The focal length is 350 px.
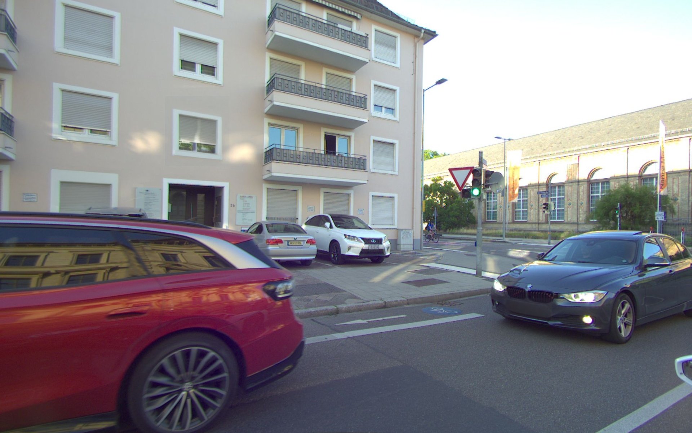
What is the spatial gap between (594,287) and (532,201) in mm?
46580

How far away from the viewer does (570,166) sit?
1653 inches

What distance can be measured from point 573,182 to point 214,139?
4217 centimetres

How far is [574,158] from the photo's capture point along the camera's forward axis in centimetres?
4168

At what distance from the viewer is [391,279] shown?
29.6ft

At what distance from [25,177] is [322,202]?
10281 mm

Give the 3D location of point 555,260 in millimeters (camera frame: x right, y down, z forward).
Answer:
(3417, 661, 5873)

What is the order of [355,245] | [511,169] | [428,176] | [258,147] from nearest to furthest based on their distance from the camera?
1. [355,245]
2. [258,147]
3. [511,169]
4. [428,176]

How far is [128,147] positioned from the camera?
40.6 feet

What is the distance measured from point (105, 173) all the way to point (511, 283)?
42.1 ft

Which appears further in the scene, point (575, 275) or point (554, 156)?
point (554, 156)

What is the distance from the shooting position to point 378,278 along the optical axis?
9.05m

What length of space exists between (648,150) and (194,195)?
138 ft

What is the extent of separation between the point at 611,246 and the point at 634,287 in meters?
3.04

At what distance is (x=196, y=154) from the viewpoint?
13487 mm

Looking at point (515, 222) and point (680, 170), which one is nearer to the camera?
point (680, 170)

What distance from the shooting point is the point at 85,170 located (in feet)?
38.7

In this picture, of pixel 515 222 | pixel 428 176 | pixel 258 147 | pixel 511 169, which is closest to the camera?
pixel 258 147

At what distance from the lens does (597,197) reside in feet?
114

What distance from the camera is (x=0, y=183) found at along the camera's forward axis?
10.7 meters

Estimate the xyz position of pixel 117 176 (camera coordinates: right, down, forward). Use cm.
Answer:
(-797, -143, 1226)

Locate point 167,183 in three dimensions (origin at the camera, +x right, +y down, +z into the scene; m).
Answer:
(-7.54, -1.43, 14.78)
